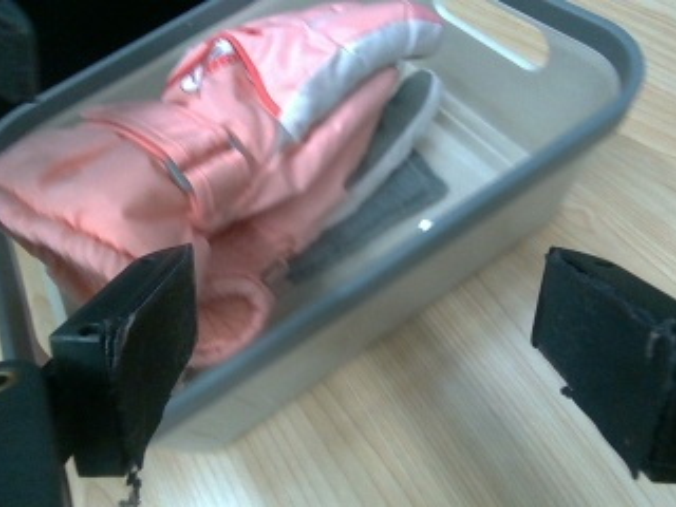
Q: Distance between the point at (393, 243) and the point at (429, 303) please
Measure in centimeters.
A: Around 3.8 centimeters.
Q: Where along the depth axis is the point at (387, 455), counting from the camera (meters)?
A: Close to 0.206 meters.
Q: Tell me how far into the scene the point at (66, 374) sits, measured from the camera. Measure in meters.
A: It's about 0.060 meters away.
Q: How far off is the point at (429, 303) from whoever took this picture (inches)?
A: That's 9.3 inches.
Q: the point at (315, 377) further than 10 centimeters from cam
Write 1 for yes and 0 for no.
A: 1
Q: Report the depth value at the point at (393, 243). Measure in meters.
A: Approximately 0.252 meters.
